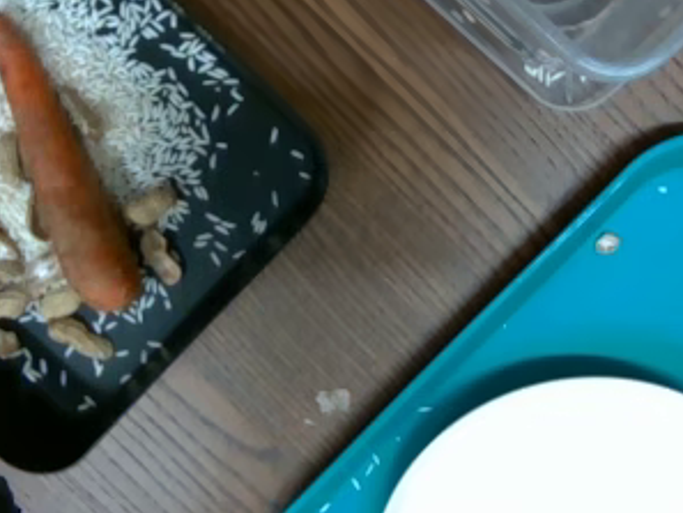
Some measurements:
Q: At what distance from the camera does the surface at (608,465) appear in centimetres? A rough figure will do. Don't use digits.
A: thirty-two centimetres
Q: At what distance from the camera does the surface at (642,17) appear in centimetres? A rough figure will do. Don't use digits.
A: twenty-nine centimetres
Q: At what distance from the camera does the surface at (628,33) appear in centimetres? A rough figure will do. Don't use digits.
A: twenty-nine centimetres
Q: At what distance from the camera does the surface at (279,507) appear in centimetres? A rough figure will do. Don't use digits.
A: thirty-five centimetres
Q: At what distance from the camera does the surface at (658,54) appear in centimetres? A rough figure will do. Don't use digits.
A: twenty-nine centimetres
